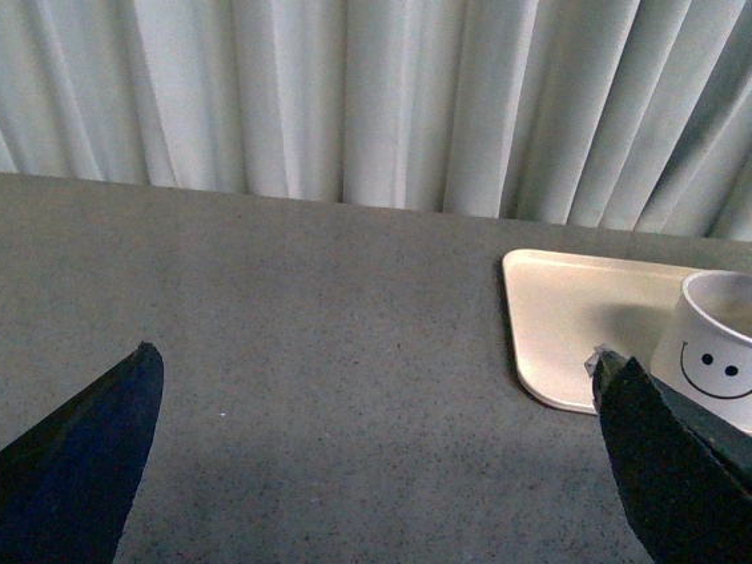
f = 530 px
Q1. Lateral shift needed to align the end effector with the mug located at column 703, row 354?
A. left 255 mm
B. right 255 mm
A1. B.

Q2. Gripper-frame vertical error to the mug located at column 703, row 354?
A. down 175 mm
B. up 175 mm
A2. A.

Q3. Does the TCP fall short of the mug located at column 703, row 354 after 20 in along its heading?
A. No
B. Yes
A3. A.

